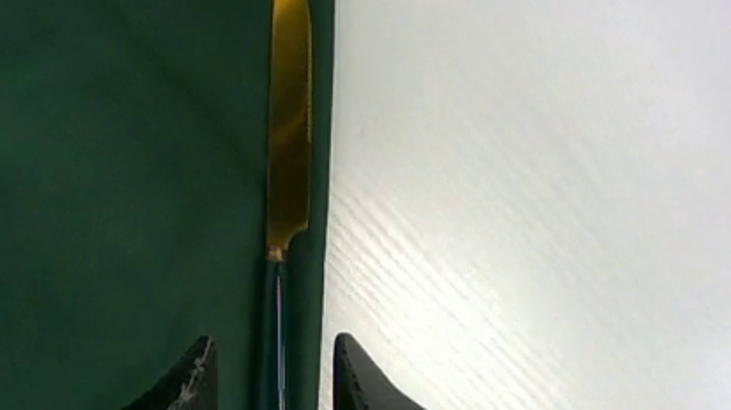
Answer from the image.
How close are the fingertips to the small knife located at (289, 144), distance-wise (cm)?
It's 12.3 cm.

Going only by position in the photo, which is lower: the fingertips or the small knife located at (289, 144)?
In the photo, the fingertips appear lower than the small knife located at (289, 144).

